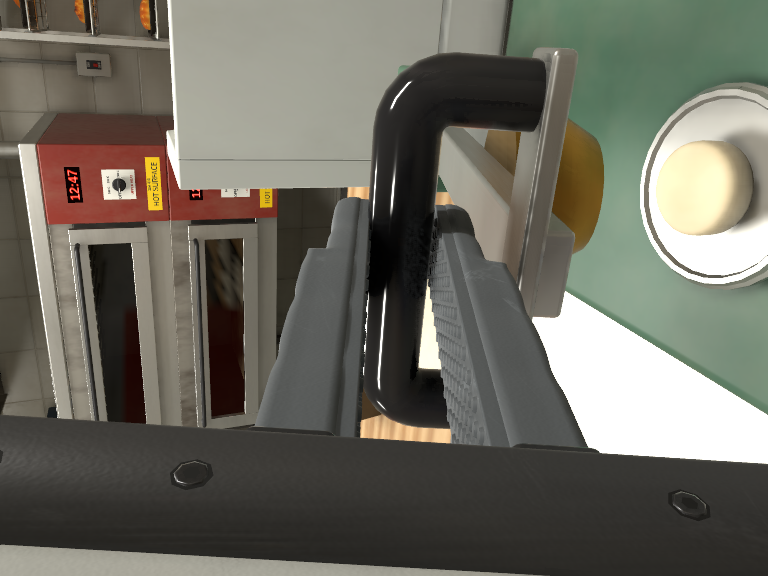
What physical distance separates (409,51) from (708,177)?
406 mm

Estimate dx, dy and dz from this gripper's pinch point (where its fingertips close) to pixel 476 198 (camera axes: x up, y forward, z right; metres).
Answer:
(0.019, 0.046, 0.033)

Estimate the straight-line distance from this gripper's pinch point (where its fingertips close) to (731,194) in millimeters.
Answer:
197

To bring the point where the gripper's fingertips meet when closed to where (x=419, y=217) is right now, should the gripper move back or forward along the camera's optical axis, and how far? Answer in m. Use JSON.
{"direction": "back", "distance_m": 0.030}

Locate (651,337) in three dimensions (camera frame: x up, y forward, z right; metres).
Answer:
(-0.032, 0.396, 0.171)

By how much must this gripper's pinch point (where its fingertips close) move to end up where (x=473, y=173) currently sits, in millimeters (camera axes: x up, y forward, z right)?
(31, 56, 33)

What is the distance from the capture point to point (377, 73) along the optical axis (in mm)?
641

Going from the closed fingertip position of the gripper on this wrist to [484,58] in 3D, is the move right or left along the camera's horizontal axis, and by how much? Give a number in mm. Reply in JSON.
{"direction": "right", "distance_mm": 22}

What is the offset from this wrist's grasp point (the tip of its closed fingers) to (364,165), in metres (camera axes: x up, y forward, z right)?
(0.116, 0.466, -0.026)

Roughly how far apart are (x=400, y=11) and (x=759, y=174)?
42.3cm

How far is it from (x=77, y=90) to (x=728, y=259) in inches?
122.40

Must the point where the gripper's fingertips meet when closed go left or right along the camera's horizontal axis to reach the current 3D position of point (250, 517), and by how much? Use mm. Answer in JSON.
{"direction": "left", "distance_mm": 20}

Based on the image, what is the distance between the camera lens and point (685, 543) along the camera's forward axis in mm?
68

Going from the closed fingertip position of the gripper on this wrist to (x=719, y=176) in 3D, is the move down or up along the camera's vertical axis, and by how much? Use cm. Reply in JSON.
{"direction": "up", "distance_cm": 3.8}

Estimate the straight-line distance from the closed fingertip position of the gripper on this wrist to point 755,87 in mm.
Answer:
223

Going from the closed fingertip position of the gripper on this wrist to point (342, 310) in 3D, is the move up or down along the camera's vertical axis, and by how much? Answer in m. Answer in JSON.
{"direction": "down", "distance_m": 0.023}

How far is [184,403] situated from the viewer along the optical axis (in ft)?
8.902

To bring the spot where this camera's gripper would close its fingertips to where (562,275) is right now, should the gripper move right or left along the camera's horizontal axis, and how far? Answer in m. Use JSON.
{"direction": "right", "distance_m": 0.048}

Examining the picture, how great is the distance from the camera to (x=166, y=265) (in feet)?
8.070

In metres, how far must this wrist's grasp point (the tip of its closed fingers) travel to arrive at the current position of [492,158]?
0.103
